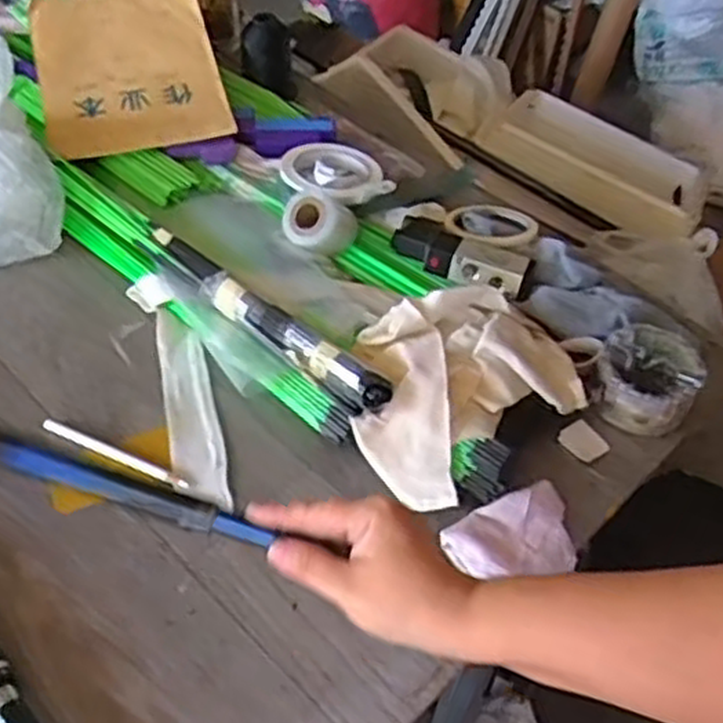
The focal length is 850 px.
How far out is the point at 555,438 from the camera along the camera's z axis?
68.1cm

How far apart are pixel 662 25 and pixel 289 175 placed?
70.46 inches

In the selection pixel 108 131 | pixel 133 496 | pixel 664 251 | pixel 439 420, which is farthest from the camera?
pixel 664 251

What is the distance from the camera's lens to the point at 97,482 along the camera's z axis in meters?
0.488

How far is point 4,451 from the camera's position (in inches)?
19.18

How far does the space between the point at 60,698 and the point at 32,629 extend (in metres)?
0.050

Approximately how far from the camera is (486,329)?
26.24 inches

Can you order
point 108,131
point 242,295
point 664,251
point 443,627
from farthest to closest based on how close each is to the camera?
1. point 664,251
2. point 108,131
3. point 242,295
4. point 443,627

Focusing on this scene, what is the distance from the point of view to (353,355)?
673 millimetres

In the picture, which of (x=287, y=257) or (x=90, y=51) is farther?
(x=90, y=51)

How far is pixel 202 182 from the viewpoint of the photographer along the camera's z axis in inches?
33.47

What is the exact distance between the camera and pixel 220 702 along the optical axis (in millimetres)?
535

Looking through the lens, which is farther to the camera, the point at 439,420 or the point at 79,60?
the point at 79,60

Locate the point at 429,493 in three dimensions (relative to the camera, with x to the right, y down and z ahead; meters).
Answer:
(0.051, 0.098, 0.630)

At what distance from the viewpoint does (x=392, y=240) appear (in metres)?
0.796

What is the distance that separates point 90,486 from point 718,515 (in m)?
0.864

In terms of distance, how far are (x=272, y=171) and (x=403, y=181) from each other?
0.142 metres

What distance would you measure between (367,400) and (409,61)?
41.73 inches

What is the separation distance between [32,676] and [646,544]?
79.6 centimetres

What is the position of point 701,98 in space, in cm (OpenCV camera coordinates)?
(91.4, -70.6, 224.8)

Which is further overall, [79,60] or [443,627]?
[79,60]

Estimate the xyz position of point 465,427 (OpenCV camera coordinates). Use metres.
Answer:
(0.078, 0.049, 0.637)

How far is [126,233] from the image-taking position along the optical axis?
2.520 feet
